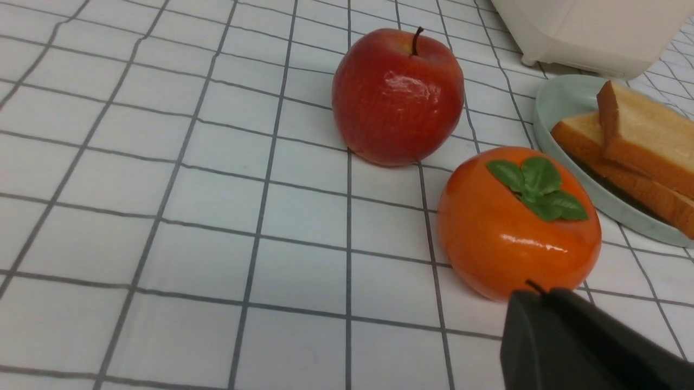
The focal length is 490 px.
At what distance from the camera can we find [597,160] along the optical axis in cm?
33.7

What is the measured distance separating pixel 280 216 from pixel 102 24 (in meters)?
0.195

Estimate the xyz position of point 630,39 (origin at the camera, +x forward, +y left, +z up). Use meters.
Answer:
(0.424, -0.242, 0.139)

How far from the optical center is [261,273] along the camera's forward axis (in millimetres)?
229

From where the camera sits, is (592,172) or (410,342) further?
(592,172)

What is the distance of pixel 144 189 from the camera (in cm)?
24.3

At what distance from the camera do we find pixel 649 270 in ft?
1.039

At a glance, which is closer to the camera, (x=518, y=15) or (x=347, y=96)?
(x=347, y=96)

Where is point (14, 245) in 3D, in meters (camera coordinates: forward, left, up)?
(0.203, 0.139, -0.018)

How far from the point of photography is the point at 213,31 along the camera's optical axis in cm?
36.6

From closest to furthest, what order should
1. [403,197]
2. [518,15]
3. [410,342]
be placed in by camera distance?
[410,342], [403,197], [518,15]

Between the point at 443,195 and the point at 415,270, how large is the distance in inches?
1.66

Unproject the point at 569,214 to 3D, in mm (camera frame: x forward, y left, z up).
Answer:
(231, -103, -6)

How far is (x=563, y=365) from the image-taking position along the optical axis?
86 millimetres

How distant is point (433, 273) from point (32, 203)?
0.193 meters

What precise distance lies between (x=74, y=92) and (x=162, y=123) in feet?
0.167

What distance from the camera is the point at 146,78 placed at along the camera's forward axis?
304 mm

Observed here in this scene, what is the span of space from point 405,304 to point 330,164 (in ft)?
0.326

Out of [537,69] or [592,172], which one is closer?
[592,172]

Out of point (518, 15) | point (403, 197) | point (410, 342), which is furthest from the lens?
point (518, 15)

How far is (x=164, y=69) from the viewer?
31.6 cm

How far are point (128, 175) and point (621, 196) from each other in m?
0.311

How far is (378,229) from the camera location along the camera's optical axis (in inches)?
10.59
